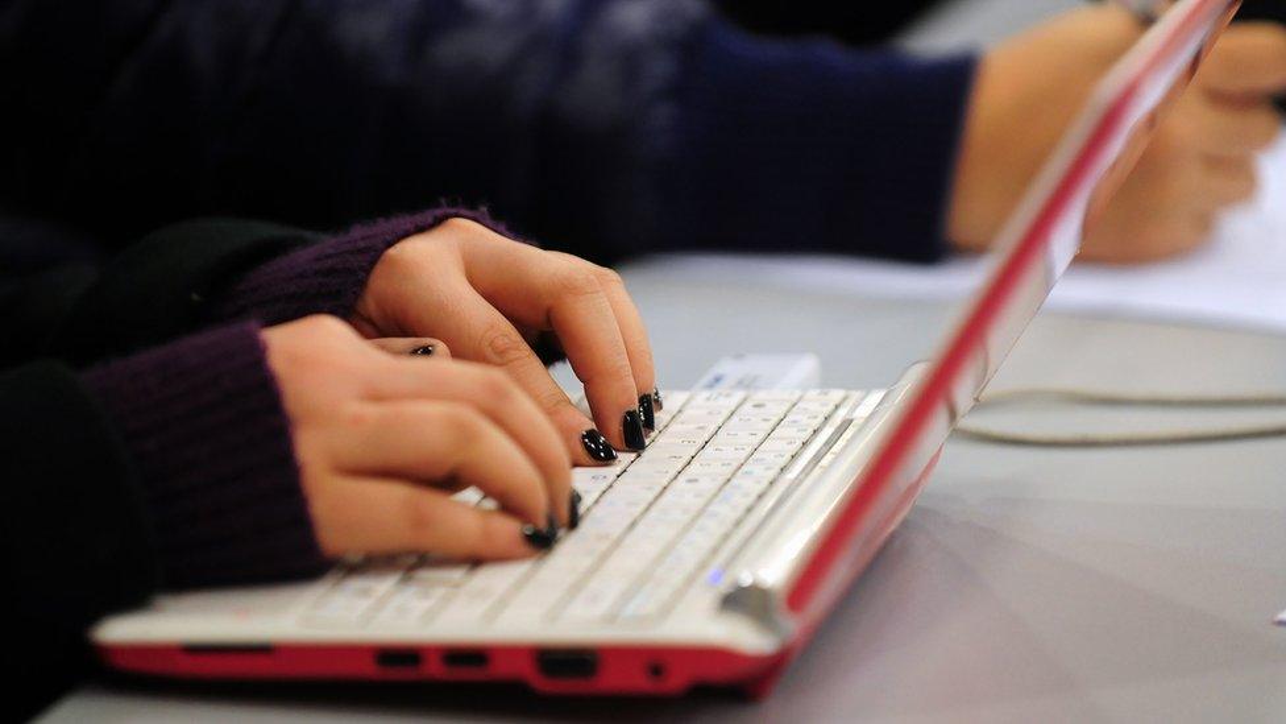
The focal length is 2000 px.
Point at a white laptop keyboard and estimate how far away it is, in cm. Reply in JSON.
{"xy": [618, 521], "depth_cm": 51.6}
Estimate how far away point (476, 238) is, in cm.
62.2
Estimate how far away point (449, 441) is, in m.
0.497
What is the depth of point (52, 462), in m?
0.494
